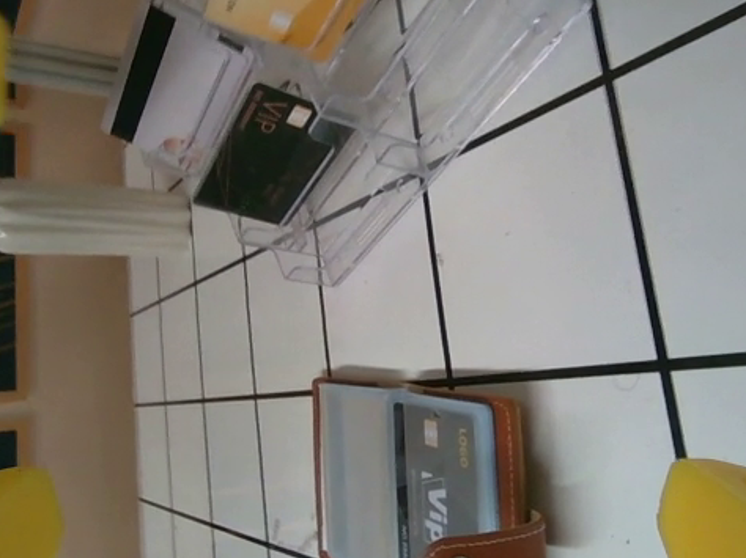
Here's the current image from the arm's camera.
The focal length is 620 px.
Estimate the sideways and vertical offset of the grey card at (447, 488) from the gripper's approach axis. right by 4.0 cm and down by 12.3 cm
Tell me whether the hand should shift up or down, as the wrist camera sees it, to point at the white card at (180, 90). up
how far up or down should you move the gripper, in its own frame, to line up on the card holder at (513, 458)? down by 9.5 cm
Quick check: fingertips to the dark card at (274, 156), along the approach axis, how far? 23.1 cm
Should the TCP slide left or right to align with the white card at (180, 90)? left
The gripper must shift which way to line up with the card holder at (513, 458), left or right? right
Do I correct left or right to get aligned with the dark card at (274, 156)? left
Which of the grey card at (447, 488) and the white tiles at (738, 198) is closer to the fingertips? the white tiles
